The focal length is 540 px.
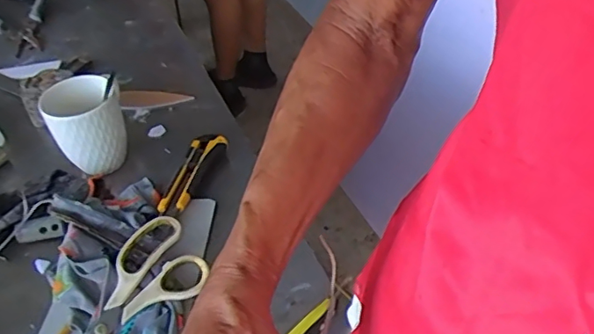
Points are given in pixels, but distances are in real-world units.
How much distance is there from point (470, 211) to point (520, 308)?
0.047 metres

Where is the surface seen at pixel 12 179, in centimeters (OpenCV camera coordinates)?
(-35.4, 1.6, 67.4)

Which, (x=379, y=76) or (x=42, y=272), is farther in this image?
(x=42, y=272)

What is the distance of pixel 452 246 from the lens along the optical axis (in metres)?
0.255

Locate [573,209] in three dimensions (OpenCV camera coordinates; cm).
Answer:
(10.8, 1.7, 20.8)

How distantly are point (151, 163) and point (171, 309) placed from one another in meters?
0.238

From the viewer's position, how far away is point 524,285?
0.760ft

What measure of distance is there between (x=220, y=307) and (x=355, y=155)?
0.506ft

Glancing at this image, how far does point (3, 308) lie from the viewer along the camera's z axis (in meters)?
0.535

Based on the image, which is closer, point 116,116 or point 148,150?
point 116,116

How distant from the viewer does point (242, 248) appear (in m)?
0.318

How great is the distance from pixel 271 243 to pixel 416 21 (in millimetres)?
196

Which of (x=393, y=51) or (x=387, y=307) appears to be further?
(x=393, y=51)

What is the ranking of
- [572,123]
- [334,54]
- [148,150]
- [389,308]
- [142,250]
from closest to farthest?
[572,123] → [389,308] → [334,54] → [142,250] → [148,150]

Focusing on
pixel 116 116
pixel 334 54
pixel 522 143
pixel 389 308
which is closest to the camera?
pixel 522 143

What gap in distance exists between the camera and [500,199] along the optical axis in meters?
0.237

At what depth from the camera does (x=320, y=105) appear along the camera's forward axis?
0.366 meters

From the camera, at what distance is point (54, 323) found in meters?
0.497

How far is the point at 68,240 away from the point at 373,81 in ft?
1.125

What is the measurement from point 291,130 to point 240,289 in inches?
4.51

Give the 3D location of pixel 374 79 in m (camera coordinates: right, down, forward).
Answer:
(0.056, -0.063, 0.387)

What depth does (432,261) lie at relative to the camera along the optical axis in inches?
10.18

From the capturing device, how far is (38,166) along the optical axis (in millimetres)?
664
